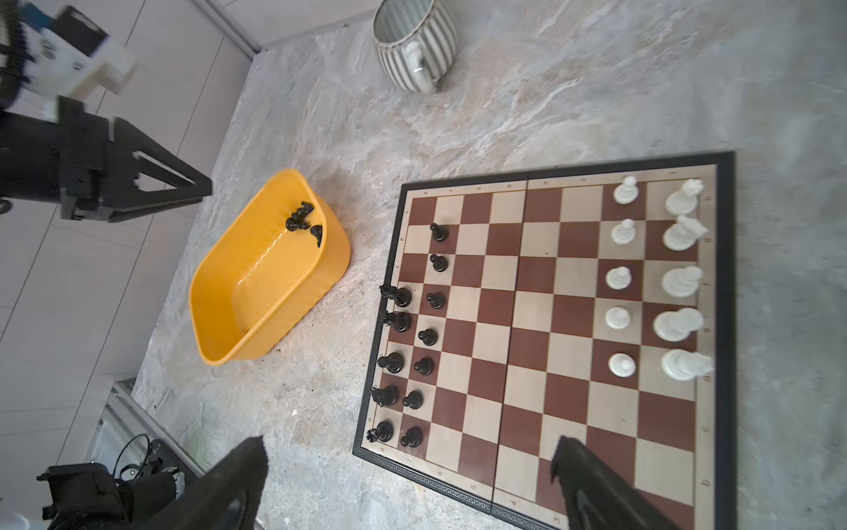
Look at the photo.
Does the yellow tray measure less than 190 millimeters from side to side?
No
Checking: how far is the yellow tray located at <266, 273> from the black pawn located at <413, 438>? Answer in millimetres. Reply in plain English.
The Euclidean distance from the yellow tray located at <266, 273> to the black pawn located at <413, 438> measures 328 millimeters.
